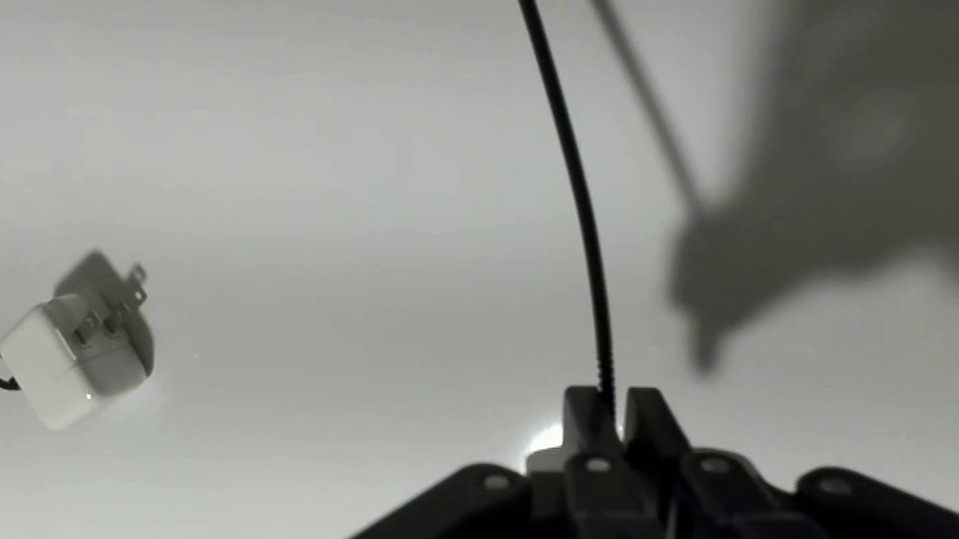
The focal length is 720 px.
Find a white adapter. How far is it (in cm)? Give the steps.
Position in the image: (70, 354)
Endpoints: (18, 385), (122, 326)
Apparent span = √((122 − 18)² + (385 − 326)²) = 120 px
True span ≈ 5.0 cm
Depth = focal length × true span ÷ apparent span = 720 × 5.0 ÷ 120 = 30.0 cm
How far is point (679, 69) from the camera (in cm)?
18.1
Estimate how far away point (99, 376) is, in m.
0.284
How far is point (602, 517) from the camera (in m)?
0.105
